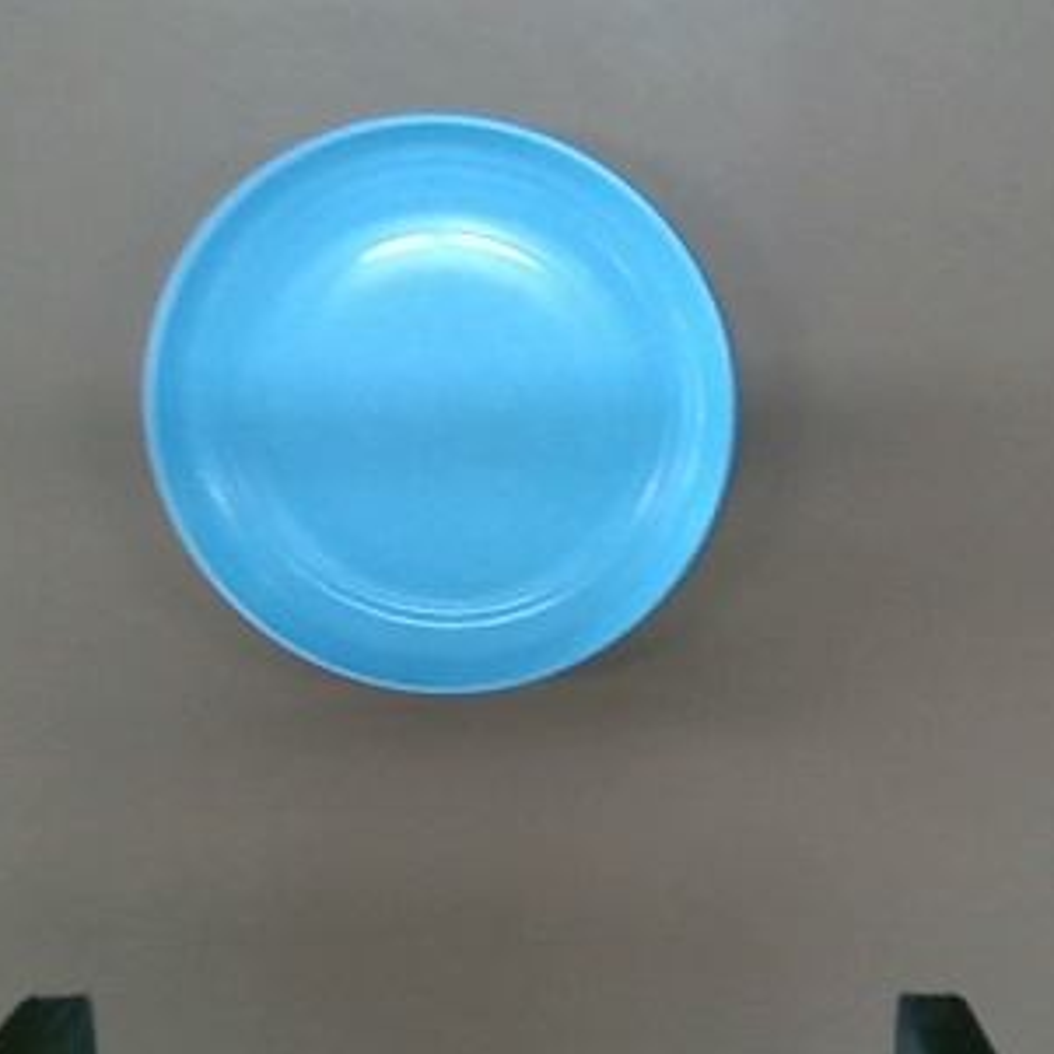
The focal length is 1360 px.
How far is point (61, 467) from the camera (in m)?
0.482
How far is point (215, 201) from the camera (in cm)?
46.1
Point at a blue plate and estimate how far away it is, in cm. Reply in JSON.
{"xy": [446, 393], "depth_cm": 47.4}
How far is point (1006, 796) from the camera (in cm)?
52.4
